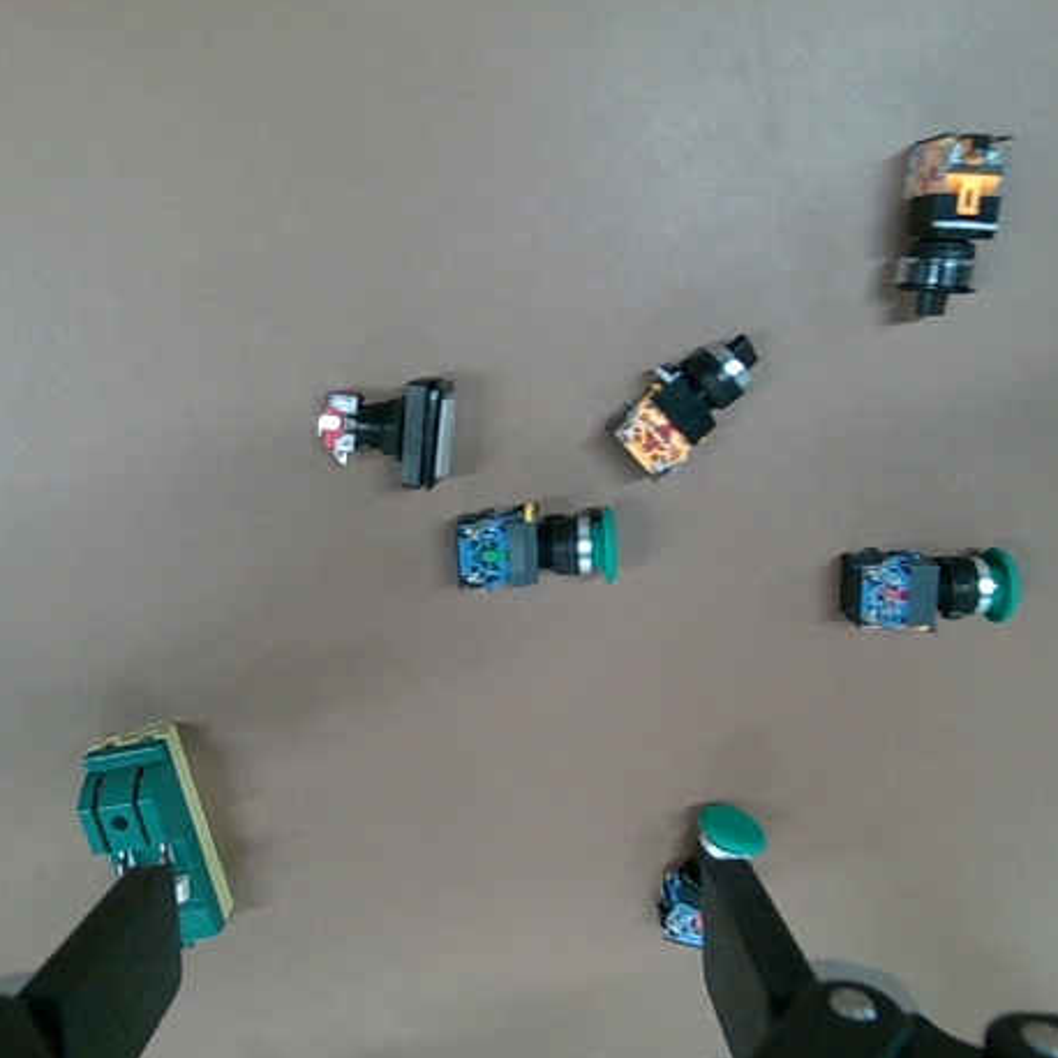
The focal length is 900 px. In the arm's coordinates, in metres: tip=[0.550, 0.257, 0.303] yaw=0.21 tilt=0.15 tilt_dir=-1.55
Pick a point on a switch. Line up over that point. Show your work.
Switch: pixel (153, 825)
Going straight down, the gripper lands at: (487, 526)
Error right in the image ≈ -0.172 m
Error up in the image ≈ -0.150 m
Image right, in the arm's axes = (cos(yaw), sin(yaw)) = (cos(0.21), sin(0.21)) = (0.978, 0.208)
Image up, in the arm's axes = (-sin(yaw), cos(yaw)) = (-0.208, 0.978)
Move = error right × image right + error up × image up = -0.172 × (0.978, 0.208) + (-0.150) × (-0.208, 0.978) = (-0.137, -0.182) m
New position = tip + move = (0.550, 0.257) + (-0.137, -0.182) = (0.413, 0.075) m
Distance to move = √((-0.137)² + (-0.182)²) = 0.228 m
Lined up before the move (within 0.02 m)? 0.228 ≥ 0.02, so no
